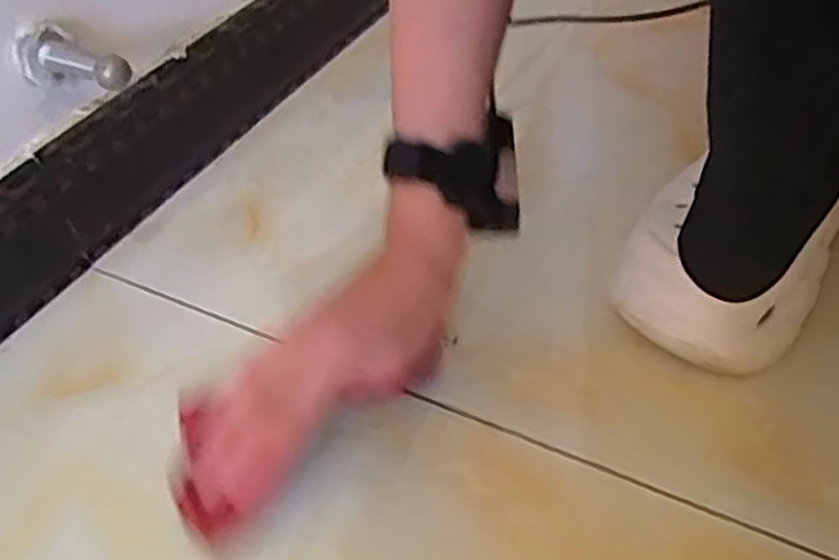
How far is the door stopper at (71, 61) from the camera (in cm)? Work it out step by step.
Endpoints: (13, 58), (130, 66)
Actual size: about 7.1 cm
Apparent size = sqrt((130 - 13)^2 + (66 - 58)^2) = 117 px
Focal length: about 790 px
Distance = focal length * actual size / apparent size = 790 * 7.1 / 117 = 47.9 cm
